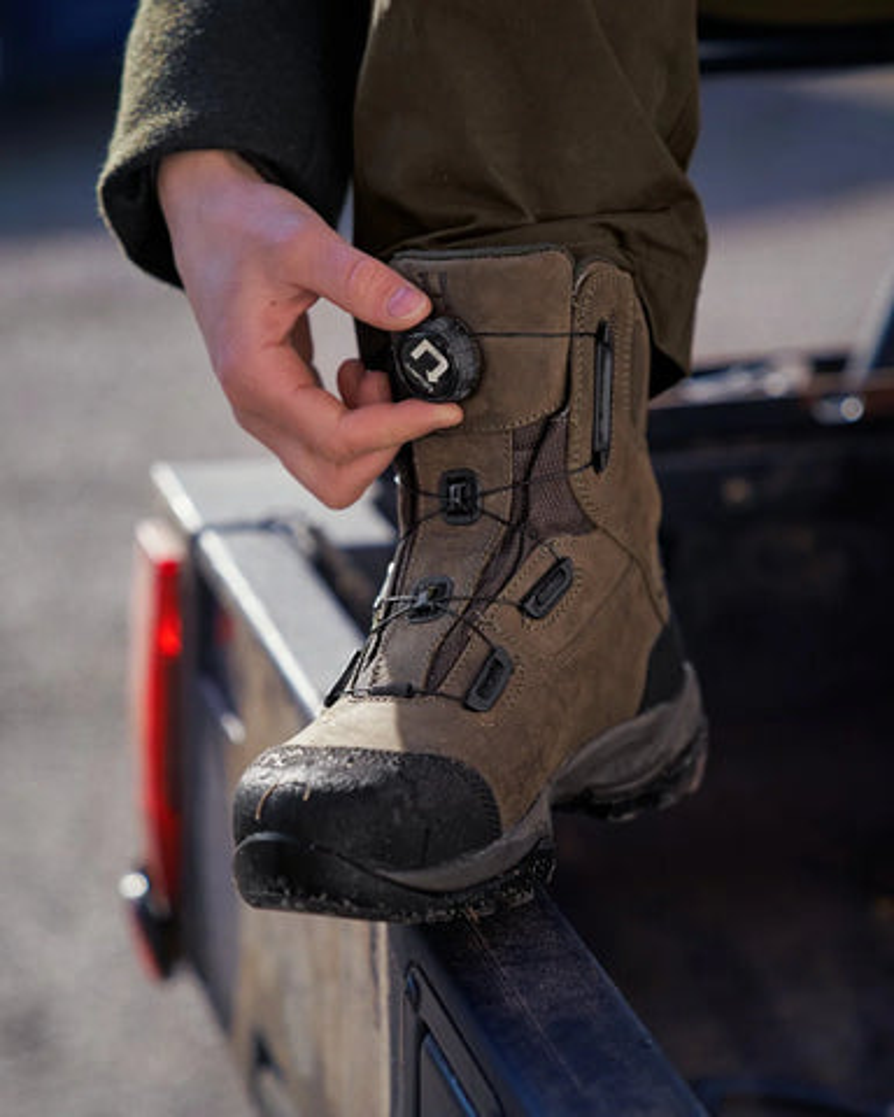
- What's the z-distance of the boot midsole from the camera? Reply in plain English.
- The depth of the boot midsole is 1.122 metres.
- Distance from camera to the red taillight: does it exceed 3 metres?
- No.
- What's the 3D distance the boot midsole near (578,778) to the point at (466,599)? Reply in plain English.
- Between the boot midsole near (578,778) and the point at (466,599), the distance is 0.109 metres.
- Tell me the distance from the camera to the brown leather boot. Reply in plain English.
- The brown leather boot lies at roughly 1.063 metres from the camera.
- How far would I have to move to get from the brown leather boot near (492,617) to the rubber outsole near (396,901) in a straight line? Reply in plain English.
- The distance from the brown leather boot near (492,617) to the rubber outsole near (396,901) is 0.135 metres.
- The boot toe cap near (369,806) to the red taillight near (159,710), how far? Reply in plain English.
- The boot toe cap near (369,806) and the red taillight near (159,710) sit about 0.449 metres from each other.
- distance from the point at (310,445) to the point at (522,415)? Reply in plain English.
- The distance of the point at (310,445) from the point at (522,415) is about 0.093 metres.
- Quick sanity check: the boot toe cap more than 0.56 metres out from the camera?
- Yes.
